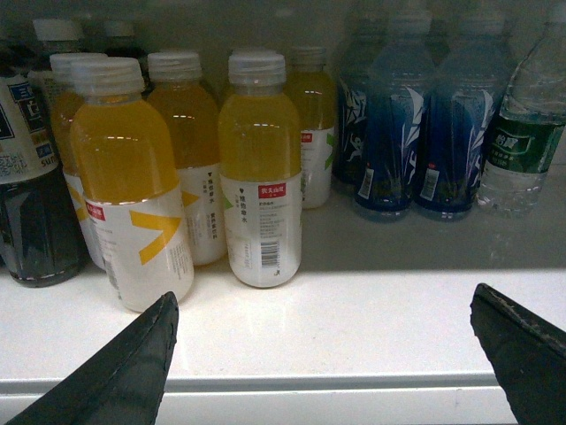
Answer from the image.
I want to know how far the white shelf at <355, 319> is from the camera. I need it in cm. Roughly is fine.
28 centimetres
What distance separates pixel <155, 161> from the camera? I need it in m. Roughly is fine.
0.24 metres
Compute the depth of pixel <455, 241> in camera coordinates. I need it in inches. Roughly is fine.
15 inches
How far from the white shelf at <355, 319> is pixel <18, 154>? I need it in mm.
287 millimetres
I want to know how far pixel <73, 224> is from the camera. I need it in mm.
318 millimetres
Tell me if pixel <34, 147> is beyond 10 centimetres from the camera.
yes
